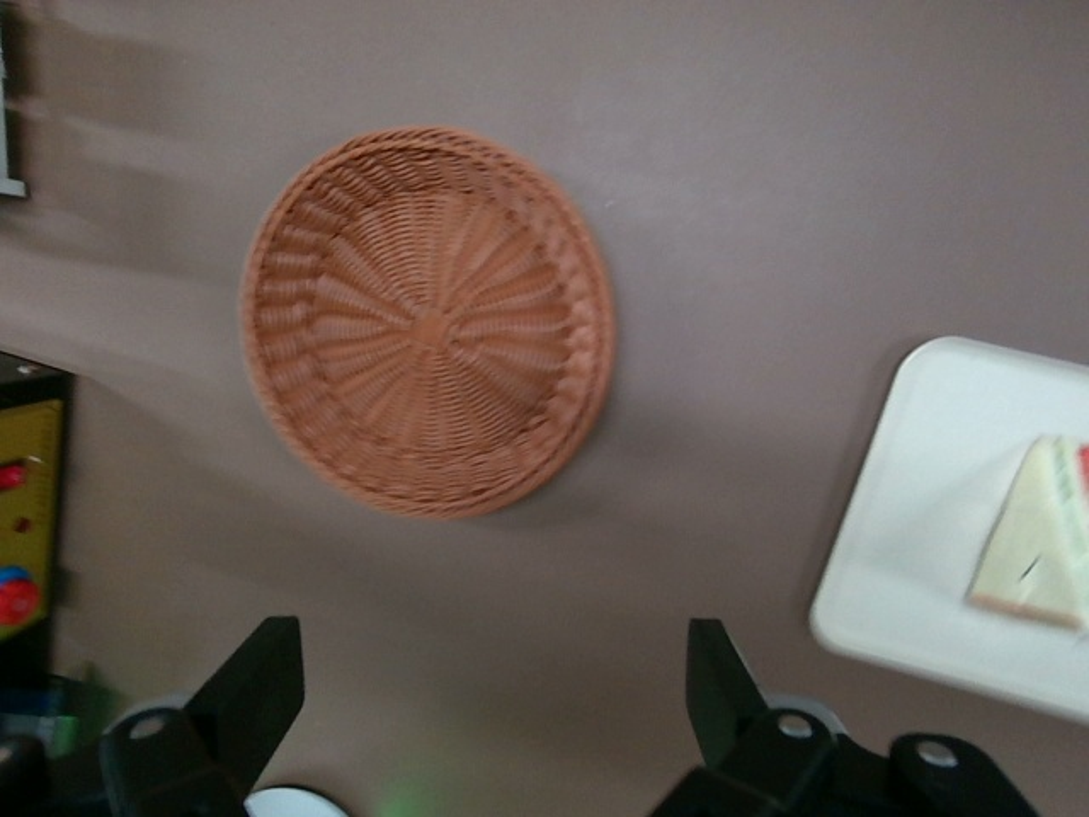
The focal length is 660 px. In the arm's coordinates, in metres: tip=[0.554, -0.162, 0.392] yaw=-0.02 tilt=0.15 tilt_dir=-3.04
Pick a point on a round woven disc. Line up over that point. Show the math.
Round woven disc: pixel (427, 325)
Going straight down, the gripper lands at: (599, 405)
Gap right in the picture ≈ -0.142 m
Gap up in the picture ≈ 0.056 m
Picture right, in the arm's axes = (cos(yaw), sin(yaw)) = (cos(-0.02), sin(-0.02)) = (1.000, -0.020)
Picture up, in the arm's axes = (-sin(yaw), cos(yaw)) = (0.020, 1.000)
Move = gap right × picture right + gap up × picture up = -0.142 × (1.000, -0.020) + 0.056 × (0.020, 1.000) = (-0.141, 0.059) m
Goal = tip + move = (0.554, -0.162) + (-0.141, 0.059) = (0.413, -0.103) m
Distance to move = √((-0.141)² + 0.059²) = 0.153 m
Lined up before the move (within 0.02 m)? 0.153 ≥ 0.02, so no
